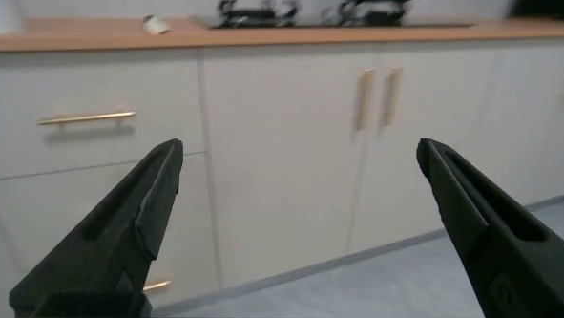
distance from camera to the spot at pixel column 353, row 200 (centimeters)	99
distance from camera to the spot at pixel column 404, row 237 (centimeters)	123
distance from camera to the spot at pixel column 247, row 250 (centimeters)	93
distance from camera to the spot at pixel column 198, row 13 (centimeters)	108
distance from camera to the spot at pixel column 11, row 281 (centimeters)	68
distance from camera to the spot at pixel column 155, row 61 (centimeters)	57
